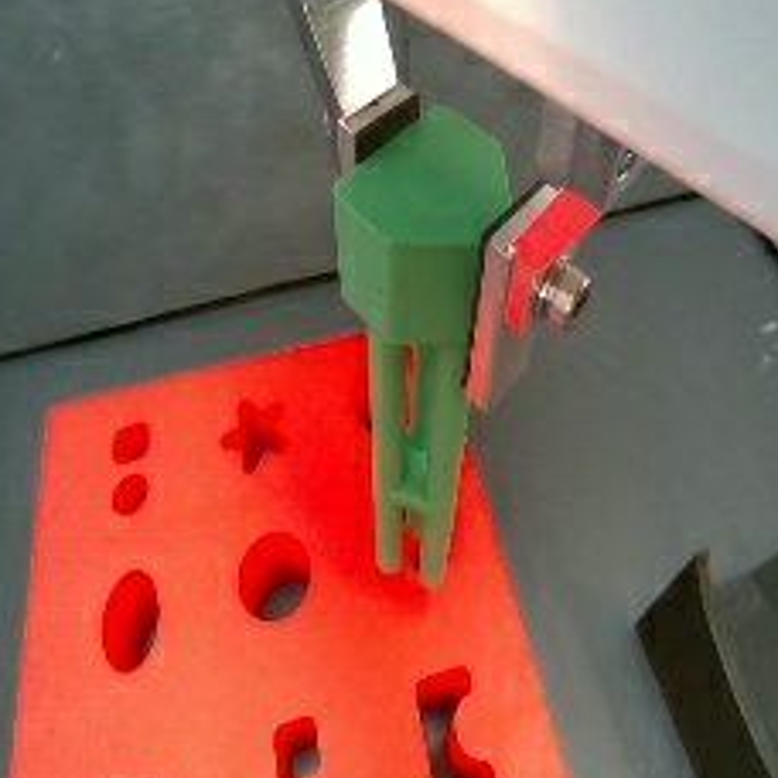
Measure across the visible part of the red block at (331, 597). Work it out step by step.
Actual size ≈ 23.2 cm
Edge pixels: (32, 597), (513, 597)
Size in pixels = 513 - 32 = 481 px
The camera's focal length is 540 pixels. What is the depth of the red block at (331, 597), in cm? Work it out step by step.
Distance from the camera = focal length · actual size / size in pixels = 540 · 23.2 / 481 = 26.0 cm
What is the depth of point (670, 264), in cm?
43.5
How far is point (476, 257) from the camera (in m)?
0.115
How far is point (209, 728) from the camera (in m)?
0.231
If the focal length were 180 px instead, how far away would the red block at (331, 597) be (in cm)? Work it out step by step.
Distance from the camera = focal length · actual size / size in pixels = 180 · 23.2 / 481 = 8.7 cm
